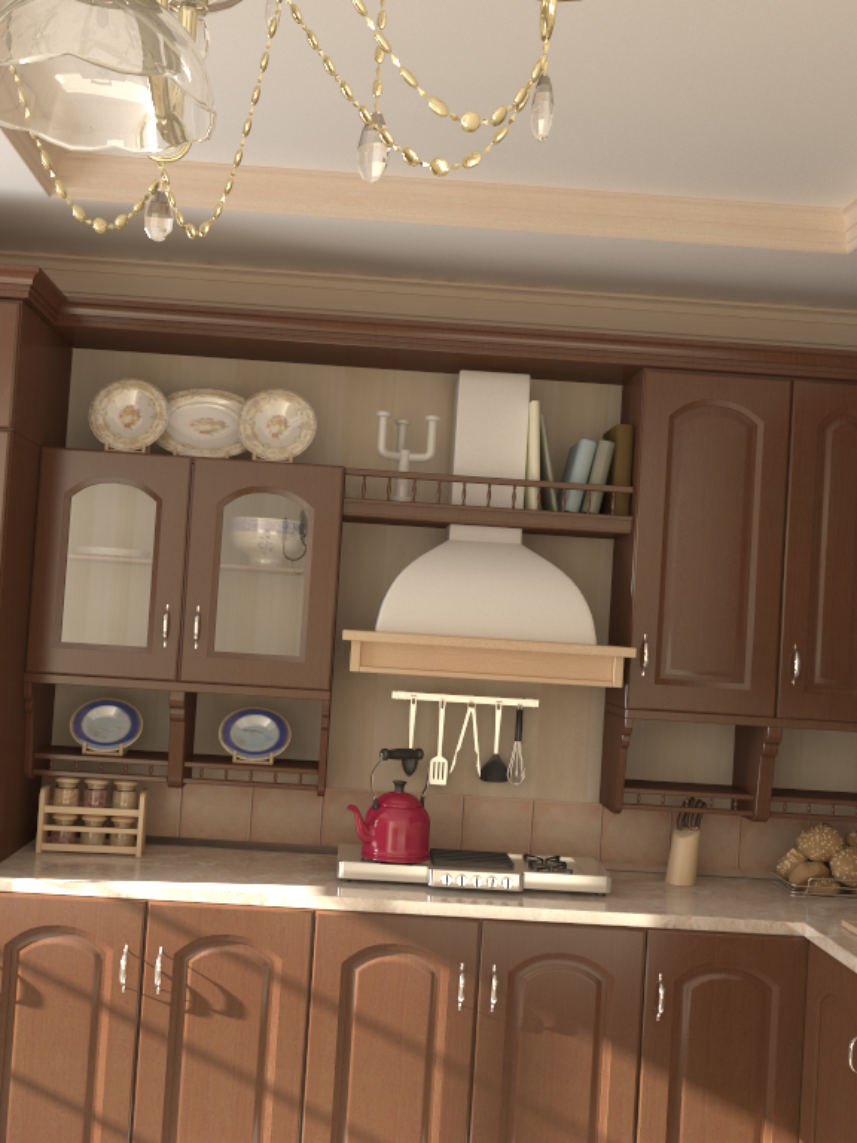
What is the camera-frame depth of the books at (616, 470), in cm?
372.7
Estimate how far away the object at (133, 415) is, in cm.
362.2
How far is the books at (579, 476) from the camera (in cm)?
372.9
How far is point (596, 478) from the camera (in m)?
3.681
